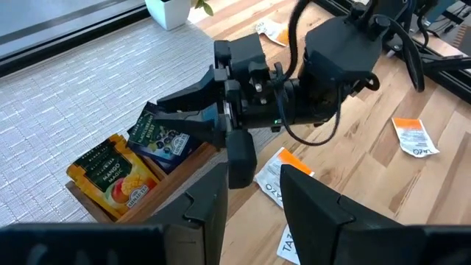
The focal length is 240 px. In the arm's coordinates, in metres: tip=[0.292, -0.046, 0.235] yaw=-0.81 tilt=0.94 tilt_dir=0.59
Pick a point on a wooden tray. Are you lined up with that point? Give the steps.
Wooden tray: pixel (174, 179)
Going straight down, the gripper lands at: (204, 246)
Offset right in the picture: about -0.048 m
Offset up in the picture: about 0.072 m
Picture right, in the arm's axes = (cos(yaw), sin(yaw)) = (cos(-0.81), sin(-0.81)) = (0.689, -0.724)
Picture up, in the arm's axes = (-sin(yaw), cos(yaw)) = (0.724, 0.689)
Move = offset right * picture right + offset up * picture up = -0.048 * (0.689, -0.724) + 0.072 * (0.724, 0.689) = (0.019, 0.084) m
Target = tip + move = (0.292, -0.046) + (0.019, 0.084) = (0.311, 0.038) m
Distance to move = sqrt(0.019^2 + 0.084^2) = 0.086 m
Lined up (within 0.02 m)? 0.086 >= 0.02, so no
